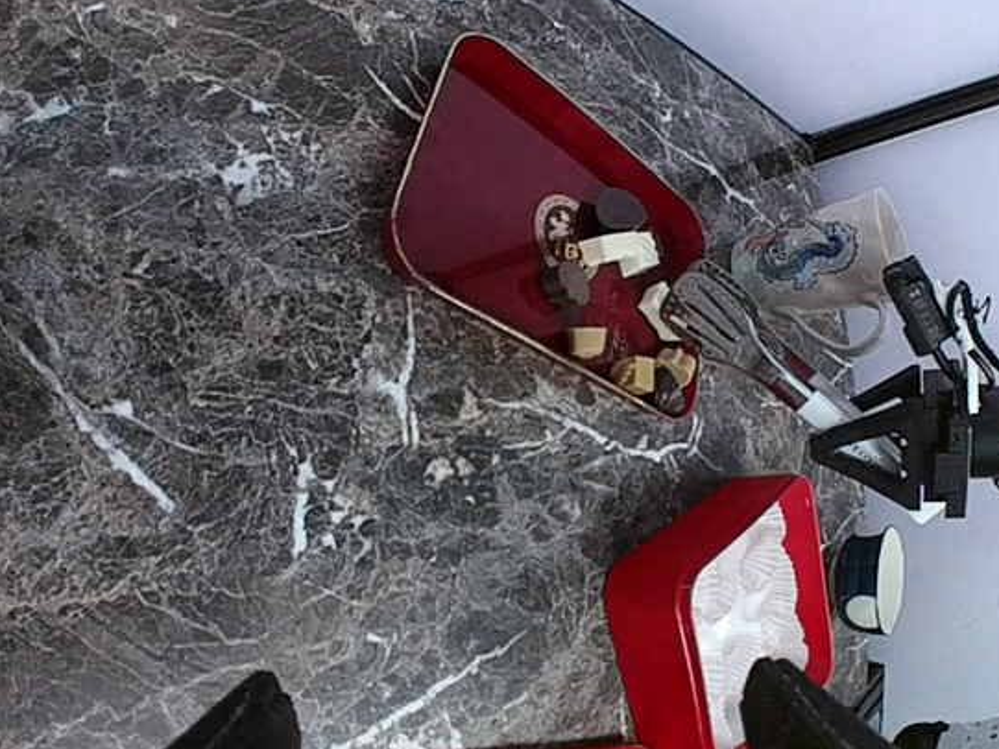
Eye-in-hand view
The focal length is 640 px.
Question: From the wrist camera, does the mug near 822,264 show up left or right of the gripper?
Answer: Right

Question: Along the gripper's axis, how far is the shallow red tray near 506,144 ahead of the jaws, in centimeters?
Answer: 31.2 centimeters

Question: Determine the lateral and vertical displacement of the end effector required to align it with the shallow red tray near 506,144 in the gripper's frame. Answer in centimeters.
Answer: Left 0.5 centimeters and up 6.3 centimeters

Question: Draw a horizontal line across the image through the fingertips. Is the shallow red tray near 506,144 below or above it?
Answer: Above

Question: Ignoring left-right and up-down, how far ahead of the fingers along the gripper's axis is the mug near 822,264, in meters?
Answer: 0.376 meters

